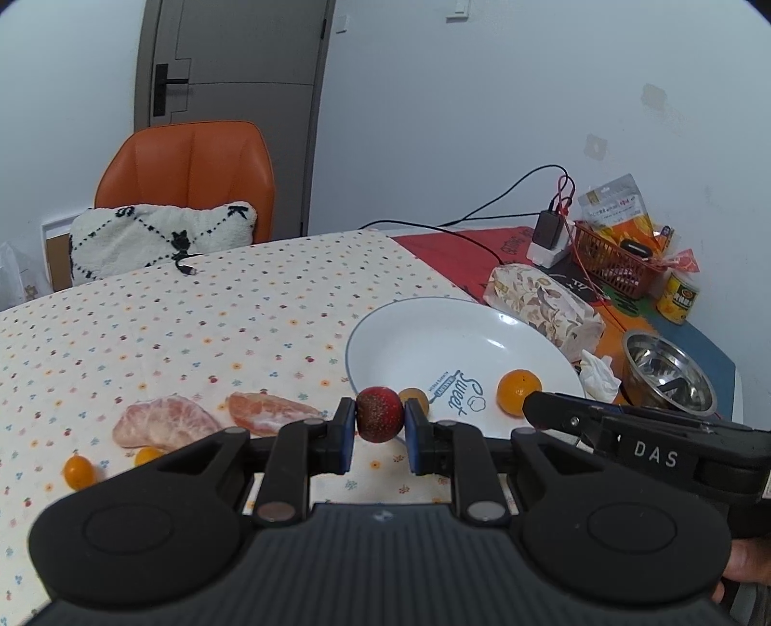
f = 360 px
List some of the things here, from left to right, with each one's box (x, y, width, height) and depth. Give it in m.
orange leather chair: [94, 121, 181, 122], 0.748 m
peeled pomelo segment: [113, 395, 108, 56], 0.214 m
orange fruit: [134, 446, 30, 21], 0.184 m
peeled pomelo segment: [227, 392, 95, 44], 0.233 m
white plate: [346, 297, 239, 141], 0.342 m
brown round fruit: [399, 388, 30, 29], 0.261 m
orange fruit: [496, 369, 47, 48], 0.274 m
black power adapter: [532, 210, 31, 40], 0.591 m
red plastic basket: [573, 222, 92, 78], 0.570 m
stainless steel bowl: [622, 330, 95, 87], 0.343 m
yellow tin can: [656, 272, 42, 53], 0.514 m

